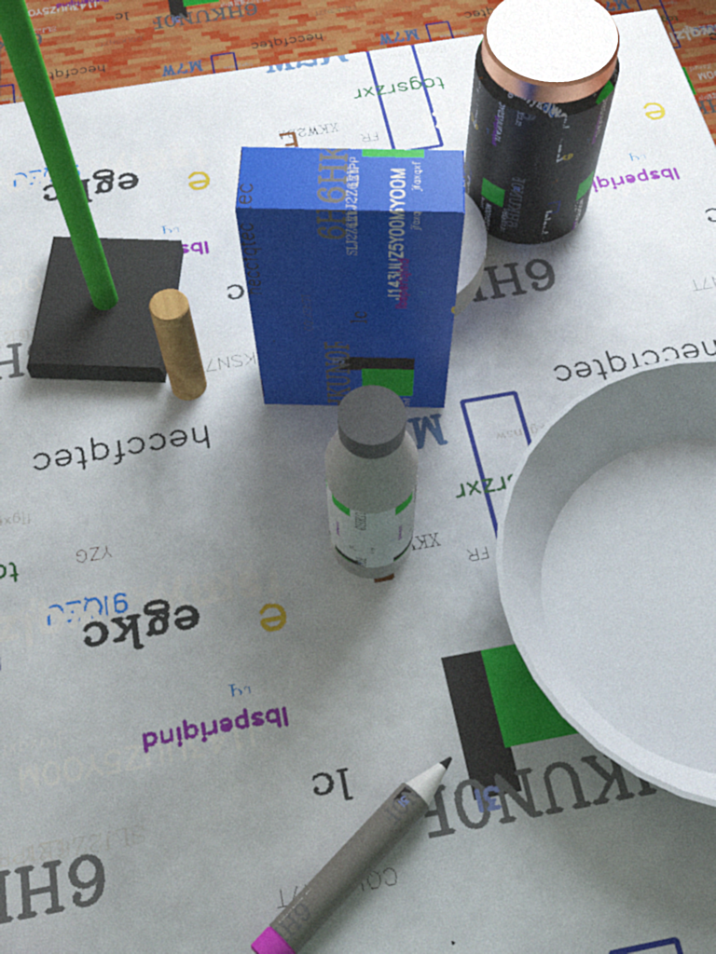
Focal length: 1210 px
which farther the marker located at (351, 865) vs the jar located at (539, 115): the jar
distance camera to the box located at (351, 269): 569 mm
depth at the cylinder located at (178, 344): 633 mm
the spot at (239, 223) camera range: 542 mm
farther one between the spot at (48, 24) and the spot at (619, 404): the spot at (48, 24)
